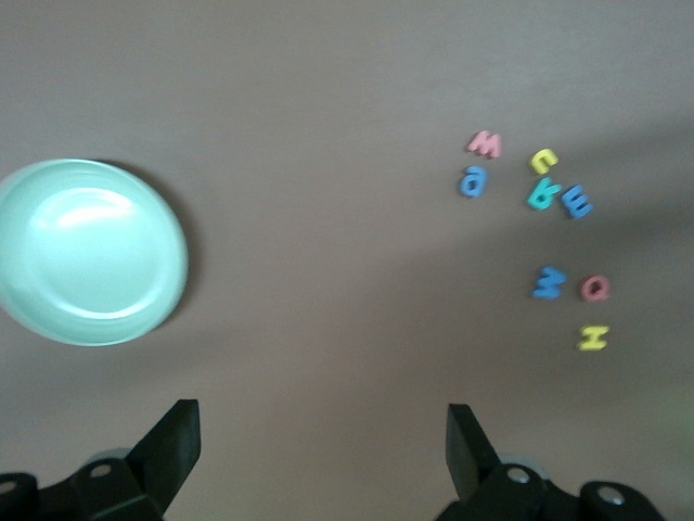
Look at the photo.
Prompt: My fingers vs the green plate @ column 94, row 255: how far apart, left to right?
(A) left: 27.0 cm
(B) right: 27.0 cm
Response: (A)

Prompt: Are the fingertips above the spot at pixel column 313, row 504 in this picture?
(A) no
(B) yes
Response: (B)

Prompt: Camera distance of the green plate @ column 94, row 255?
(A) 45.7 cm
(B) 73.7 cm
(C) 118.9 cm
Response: (A)

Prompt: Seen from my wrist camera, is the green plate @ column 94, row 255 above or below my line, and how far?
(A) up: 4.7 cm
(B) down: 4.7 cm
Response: (A)

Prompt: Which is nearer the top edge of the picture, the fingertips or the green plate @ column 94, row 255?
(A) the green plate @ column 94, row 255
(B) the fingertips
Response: (A)

